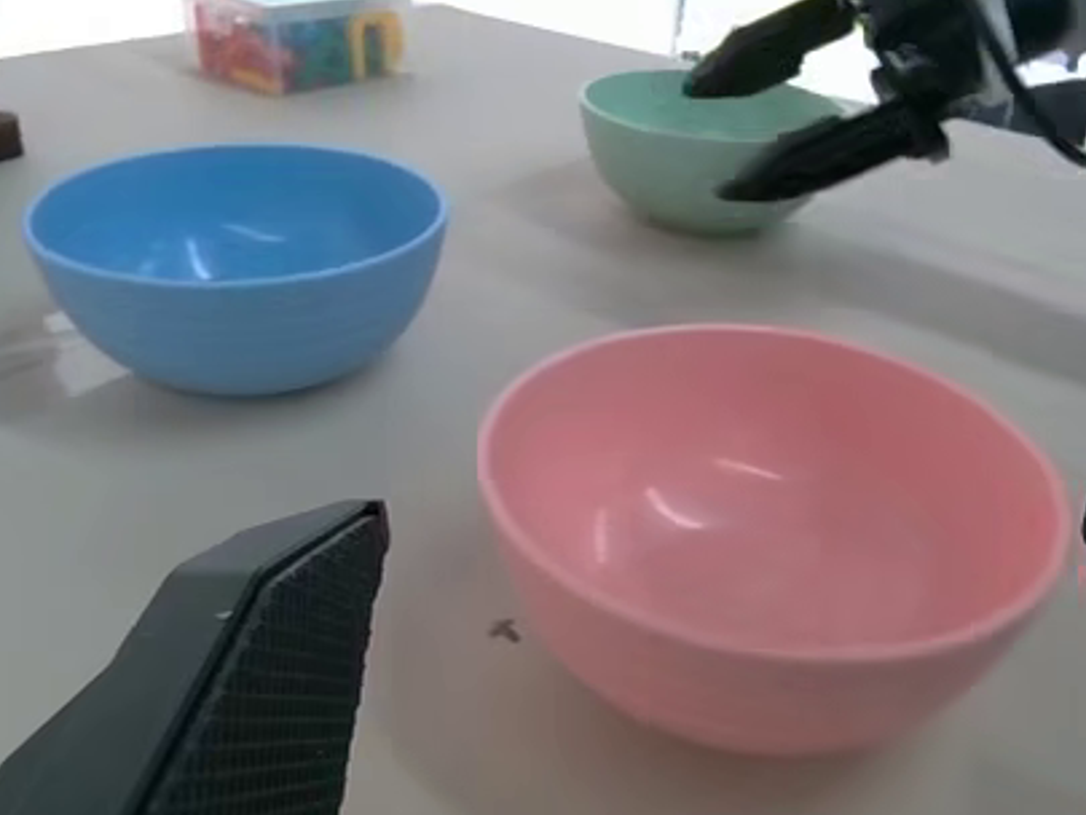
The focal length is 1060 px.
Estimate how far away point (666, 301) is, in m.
0.445
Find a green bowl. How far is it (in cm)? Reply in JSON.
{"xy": [669, 175], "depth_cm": 49.8}
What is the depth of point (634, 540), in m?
0.296
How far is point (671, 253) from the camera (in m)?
0.490
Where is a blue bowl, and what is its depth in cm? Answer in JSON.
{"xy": [307, 301], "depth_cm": 33.8}
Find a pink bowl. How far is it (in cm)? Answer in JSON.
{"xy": [776, 537], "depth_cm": 29.9}
